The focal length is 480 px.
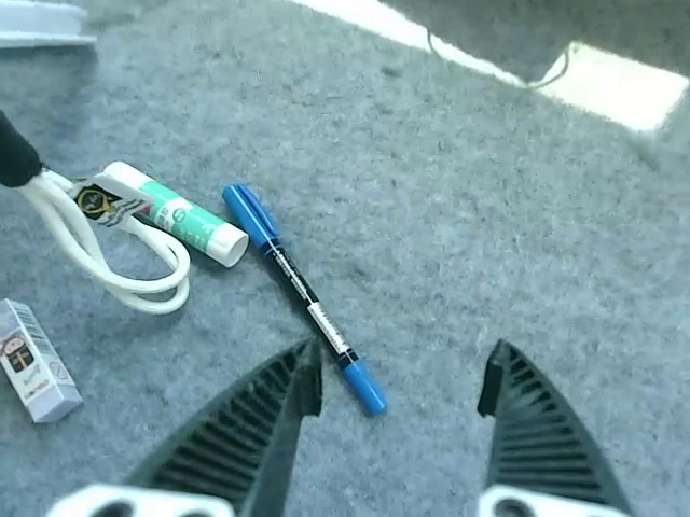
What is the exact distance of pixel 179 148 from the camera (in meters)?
0.28

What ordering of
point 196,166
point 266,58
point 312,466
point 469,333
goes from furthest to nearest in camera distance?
1. point 266,58
2. point 196,166
3. point 469,333
4. point 312,466

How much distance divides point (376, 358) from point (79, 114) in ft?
0.76

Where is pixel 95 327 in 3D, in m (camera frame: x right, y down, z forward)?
(-0.129, 0.034, 0.240)

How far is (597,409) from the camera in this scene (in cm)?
22.7

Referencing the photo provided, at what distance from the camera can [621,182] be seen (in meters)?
0.28

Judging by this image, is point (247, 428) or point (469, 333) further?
point (469, 333)

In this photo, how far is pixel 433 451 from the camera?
0.22m

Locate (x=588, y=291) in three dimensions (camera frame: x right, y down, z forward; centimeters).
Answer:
(11.8, 1.7, 25.1)

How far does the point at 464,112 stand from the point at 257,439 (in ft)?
0.85

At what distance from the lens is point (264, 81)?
307 millimetres

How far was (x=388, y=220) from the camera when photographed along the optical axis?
26.6 centimetres

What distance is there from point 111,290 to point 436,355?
0.15 m

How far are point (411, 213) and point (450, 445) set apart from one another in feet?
0.39

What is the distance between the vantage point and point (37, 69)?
311mm

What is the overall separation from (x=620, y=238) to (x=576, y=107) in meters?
0.09

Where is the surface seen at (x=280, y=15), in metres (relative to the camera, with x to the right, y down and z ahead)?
(-0.053, -0.167, 0.335)

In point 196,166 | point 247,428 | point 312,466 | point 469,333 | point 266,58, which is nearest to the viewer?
point 247,428

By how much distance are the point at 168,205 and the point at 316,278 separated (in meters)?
0.08

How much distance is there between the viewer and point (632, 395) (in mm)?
230

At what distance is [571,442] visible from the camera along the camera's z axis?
9.0cm

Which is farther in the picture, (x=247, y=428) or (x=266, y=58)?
(x=266, y=58)
